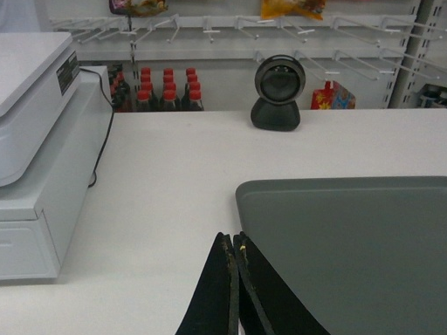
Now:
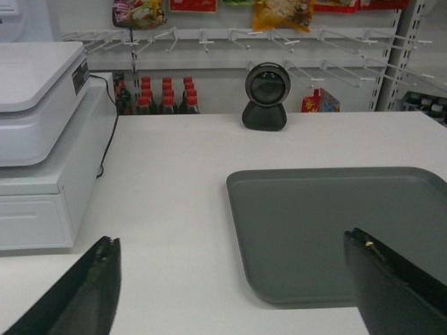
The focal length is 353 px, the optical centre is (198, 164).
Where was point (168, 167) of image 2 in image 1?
[169, 175]
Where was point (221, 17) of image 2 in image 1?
[227, 3]
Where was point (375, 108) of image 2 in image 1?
[390, 101]
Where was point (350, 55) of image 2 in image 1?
[365, 44]
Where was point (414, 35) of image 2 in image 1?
[434, 22]
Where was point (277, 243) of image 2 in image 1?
[295, 272]
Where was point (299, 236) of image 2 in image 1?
[320, 263]
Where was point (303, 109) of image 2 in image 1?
[313, 103]
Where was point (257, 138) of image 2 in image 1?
[268, 139]
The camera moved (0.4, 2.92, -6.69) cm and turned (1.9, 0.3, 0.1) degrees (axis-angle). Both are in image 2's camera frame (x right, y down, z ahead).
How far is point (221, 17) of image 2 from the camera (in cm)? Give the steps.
Same point in image 1: (227, 3)
Lens distortion: small
Without the rotation = (227, 3) rotated by (-1.9, -0.3, -0.1) degrees = (224, 17)
Parallax in x = 224 - 221 = 3 px, too small to triangulate
Estimated depth ≈ 111.3 cm
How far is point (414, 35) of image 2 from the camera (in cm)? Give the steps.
Same point in image 1: (434, 22)
Lens distortion: small
Without the rotation = (434, 22) rotated by (-1.9, -0.3, -0.1) degrees = (428, 35)
Parallax in x = 428 - 414 = 14 px
Pixels from centre = 428 - 198 = 230 px
Depth = (focal length * move right - pixels from centre * move ahead) / parallax = (353 * 0.4 - 230 * (-6.69)) / 14 = (141.2 - (-1538.7)) / 14 = 1679.9 / 14 = 120.0 cm
